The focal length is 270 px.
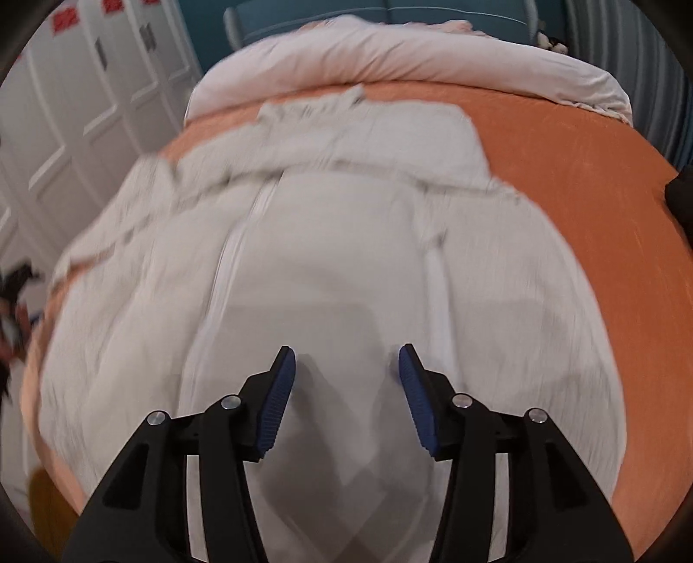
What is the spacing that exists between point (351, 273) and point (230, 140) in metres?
0.404

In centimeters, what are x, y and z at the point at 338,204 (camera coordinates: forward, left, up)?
(20.8, 0.6, 6.2)

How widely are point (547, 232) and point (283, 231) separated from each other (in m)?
0.211

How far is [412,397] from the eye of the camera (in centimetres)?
9.5

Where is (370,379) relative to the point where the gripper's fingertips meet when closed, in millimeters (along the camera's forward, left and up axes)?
(1, -12, -13)

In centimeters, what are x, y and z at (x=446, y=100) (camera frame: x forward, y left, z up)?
(45.7, -22.1, 40.1)

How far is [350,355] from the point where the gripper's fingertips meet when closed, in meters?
0.011

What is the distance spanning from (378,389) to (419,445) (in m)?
0.036

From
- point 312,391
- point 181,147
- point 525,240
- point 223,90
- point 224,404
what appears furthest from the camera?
point 223,90

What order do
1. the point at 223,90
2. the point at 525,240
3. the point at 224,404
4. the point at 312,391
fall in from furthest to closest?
1. the point at 223,90
2. the point at 525,240
3. the point at 312,391
4. the point at 224,404

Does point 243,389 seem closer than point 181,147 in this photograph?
Yes

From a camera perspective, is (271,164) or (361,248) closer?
(361,248)

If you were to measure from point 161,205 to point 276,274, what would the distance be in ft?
0.992

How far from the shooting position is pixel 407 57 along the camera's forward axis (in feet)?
1.745

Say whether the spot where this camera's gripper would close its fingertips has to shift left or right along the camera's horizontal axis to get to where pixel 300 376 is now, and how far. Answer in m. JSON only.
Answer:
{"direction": "left", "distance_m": 0.025}

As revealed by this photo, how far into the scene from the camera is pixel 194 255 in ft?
0.672

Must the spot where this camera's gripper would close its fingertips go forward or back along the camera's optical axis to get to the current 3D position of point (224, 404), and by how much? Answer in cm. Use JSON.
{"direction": "back", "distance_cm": 5.8}

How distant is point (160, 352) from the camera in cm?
15.5

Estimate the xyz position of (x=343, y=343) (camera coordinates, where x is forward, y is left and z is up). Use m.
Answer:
(0.144, 0.001, -0.034)

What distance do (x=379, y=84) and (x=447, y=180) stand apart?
1.971ft

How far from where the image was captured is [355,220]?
0.639 feet

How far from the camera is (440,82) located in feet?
1.874

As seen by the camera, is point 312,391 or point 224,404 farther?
point 312,391

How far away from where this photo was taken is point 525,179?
251mm

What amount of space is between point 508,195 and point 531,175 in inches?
4.32

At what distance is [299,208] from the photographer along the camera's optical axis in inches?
8.31

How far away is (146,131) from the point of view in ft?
3.541
